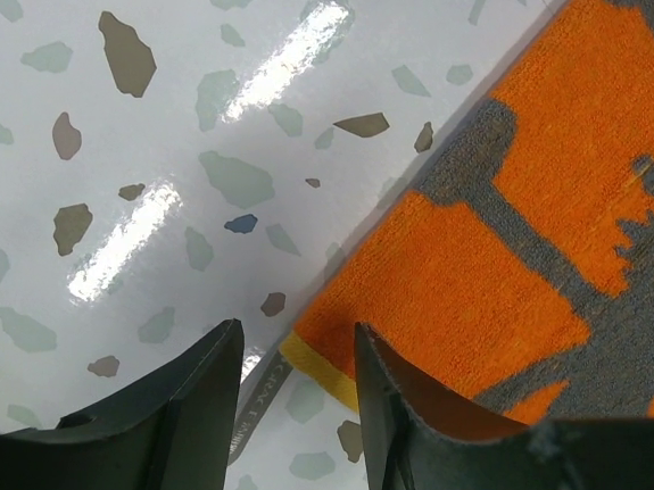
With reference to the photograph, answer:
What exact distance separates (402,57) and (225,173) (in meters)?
0.07

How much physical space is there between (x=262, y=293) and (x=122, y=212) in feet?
0.18

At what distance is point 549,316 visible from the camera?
0.18 m

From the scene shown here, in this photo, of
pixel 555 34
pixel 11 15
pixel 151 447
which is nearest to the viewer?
pixel 151 447

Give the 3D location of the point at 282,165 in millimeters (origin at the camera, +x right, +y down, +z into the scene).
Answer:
(-15, -27, 152)

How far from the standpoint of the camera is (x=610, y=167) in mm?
167

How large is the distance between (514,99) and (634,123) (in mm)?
48

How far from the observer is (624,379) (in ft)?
0.62

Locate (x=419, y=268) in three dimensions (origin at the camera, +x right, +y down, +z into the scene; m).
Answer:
(0.034, 0.009, 0.167)

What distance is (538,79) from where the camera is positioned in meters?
0.15

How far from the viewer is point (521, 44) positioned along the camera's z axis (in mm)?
155

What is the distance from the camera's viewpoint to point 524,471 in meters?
0.04

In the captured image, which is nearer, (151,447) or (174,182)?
(151,447)

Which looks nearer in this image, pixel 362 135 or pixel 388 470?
pixel 388 470

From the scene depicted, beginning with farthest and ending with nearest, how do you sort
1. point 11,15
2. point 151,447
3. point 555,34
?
point 555,34 → point 11,15 → point 151,447

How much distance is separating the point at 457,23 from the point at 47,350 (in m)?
0.18

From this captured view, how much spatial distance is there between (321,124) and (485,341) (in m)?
0.11

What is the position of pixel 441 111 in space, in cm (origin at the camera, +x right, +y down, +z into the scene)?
(4.0, -4.6, 15.6)

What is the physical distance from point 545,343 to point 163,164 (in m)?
0.16

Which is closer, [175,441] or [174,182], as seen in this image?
[175,441]

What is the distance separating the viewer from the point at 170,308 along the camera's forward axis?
15.8 centimetres

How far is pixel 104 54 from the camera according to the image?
0.14m

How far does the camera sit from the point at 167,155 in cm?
14.6
